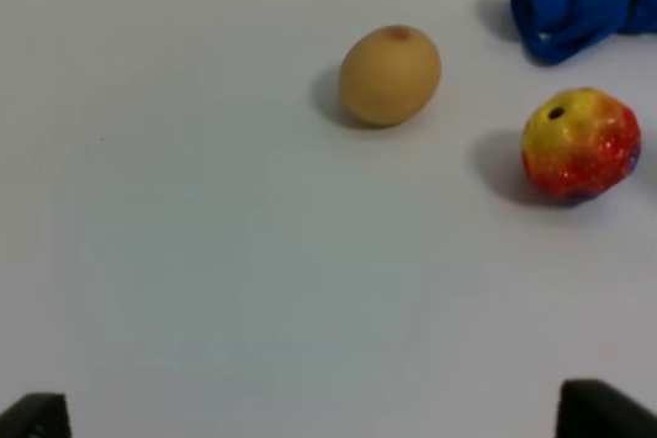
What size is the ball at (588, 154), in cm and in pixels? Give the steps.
Actual size: about 6.4 cm
Endpoints: (540, 106), (617, 183)
Apparent size = sqrt((617 - 540)^2 + (183 - 106)^2) = 109 px
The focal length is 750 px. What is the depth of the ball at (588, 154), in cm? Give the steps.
Depth = focal length * actual size / apparent size = 750 * 6.4 / 109 = 44.0 cm
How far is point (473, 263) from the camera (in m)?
0.459
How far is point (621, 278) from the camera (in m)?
0.451
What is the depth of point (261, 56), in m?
0.589
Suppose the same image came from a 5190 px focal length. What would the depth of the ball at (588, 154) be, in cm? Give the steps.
Depth = focal length * actual size / apparent size = 5190 * 6.4 / 109 = 304.7 cm
